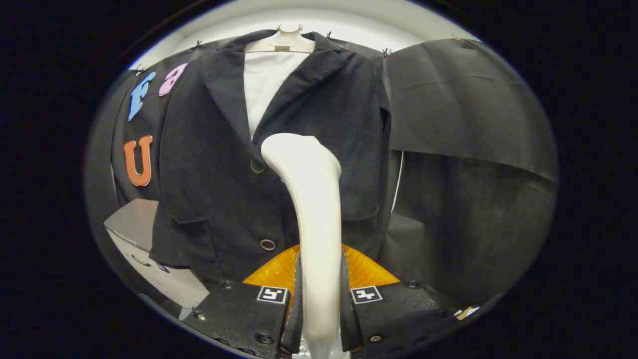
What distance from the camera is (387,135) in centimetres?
24.7

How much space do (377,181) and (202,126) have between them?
258mm

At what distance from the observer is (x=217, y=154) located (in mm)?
163

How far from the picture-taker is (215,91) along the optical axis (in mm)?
128

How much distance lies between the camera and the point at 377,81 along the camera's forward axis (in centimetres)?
21.1

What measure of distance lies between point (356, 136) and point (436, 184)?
1.992 feet

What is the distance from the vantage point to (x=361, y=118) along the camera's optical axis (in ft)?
0.68

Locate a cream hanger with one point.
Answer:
[281,42]

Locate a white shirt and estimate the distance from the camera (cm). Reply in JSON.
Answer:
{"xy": [266, 82], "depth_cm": 17.4}

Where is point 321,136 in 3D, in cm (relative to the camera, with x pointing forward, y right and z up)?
(19.6, -0.2, 6.6)

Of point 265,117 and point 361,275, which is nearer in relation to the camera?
point 361,275

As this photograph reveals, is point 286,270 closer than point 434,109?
Yes

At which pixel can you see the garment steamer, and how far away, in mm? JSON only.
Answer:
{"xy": [314, 199], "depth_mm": 121}

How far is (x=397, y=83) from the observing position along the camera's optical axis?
62.5cm

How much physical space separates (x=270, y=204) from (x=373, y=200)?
0.14 metres

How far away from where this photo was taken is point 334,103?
0.641 feet

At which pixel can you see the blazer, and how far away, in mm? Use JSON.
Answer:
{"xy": [214, 164], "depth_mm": 164}

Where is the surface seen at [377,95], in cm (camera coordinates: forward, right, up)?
(21.1, 8.7, 16.0)

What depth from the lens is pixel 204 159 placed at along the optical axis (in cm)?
15.9

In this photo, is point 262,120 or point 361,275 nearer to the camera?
point 361,275

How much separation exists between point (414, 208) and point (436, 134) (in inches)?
17.12
